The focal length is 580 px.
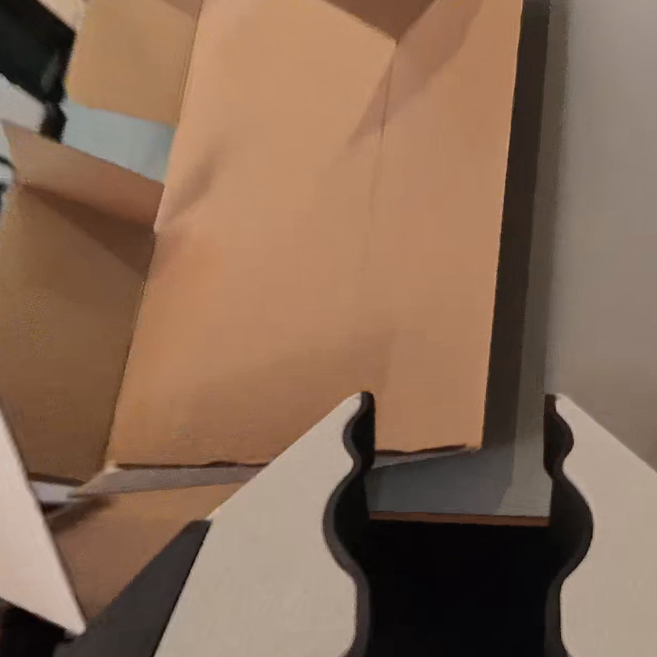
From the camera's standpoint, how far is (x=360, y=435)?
12.0cm

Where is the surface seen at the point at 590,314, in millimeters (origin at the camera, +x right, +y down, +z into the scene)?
(86, -4, 177)

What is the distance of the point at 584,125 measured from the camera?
21.2 centimetres

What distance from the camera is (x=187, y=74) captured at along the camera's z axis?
64.0cm

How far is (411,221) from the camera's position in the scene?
27.4 centimetres

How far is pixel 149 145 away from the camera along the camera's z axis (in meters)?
0.698

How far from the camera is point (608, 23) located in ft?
0.725

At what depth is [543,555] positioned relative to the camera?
0.241 m

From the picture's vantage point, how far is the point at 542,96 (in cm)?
23.6

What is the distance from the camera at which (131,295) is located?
549 mm
